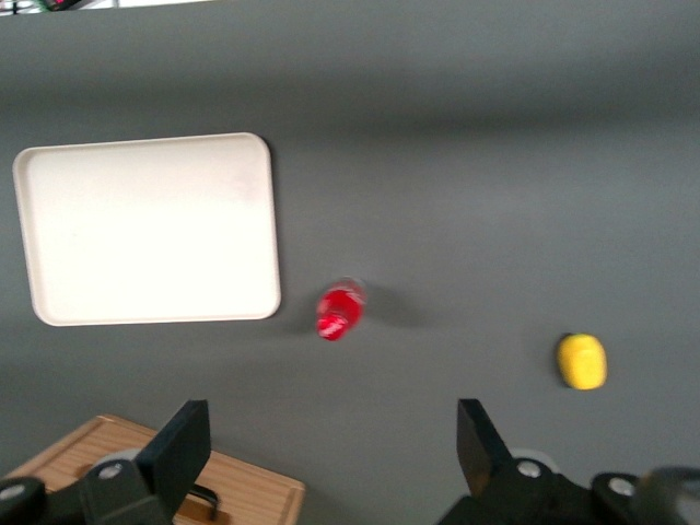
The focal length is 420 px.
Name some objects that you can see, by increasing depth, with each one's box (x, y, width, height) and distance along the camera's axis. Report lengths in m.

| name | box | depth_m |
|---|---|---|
| red bottle | [316, 278, 50, 63] | 0.463 |
| yellow oval object | [558, 334, 49, 56] | 0.568 |
| wooden box | [9, 416, 296, 109] | 0.587 |
| white rectangular tray | [14, 133, 266, 193] | 0.618 |

